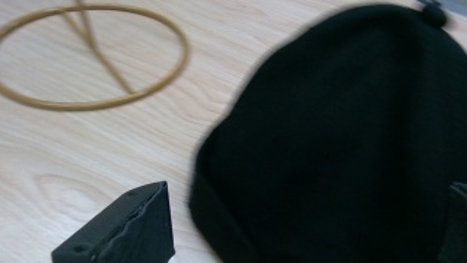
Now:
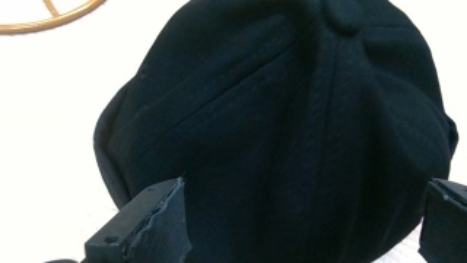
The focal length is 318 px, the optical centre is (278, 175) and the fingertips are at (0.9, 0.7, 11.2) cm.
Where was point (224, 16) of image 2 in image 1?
[320, 42]
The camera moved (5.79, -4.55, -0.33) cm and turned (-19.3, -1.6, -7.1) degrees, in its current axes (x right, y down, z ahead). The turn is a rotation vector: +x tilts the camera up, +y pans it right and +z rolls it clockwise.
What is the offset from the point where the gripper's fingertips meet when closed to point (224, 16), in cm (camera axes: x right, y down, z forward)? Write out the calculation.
Same point in image 1: (320, 42)
Lens distortion: small
With the camera's turn undone = (320, 42) rotated by (19.3, 1.6, 7.1) degrees = (368, -103)
Shift in x = 368 - 224 = 144 px
Pixels from centre = 368 - 278 = 90 px
Depth = (focal length × move right - pixels from centre × move ahead) / shift = (318 × 5.79 - 90 × (-0.33)) / 144 = (1841.22 - (-29.7)) / 144 = 1870.92 / 144 = 13.0 cm
Right of the camera = (x - centre x) × depth / focal length = (224 - 278) × 13.0 / 318 = -2.2 cm
Down from the camera = (y - centre y) × depth / focal length = (16 - 175) × 13.0 / 318 = -6.5 cm
Offset = (right, down, depth) - fingertips = (-2.2, -6.5, 13.0) - (0.9, 0.7, 11.2) = (-3.1, -7.2, 1.8) cm
Is that point where the fingertips would close? no
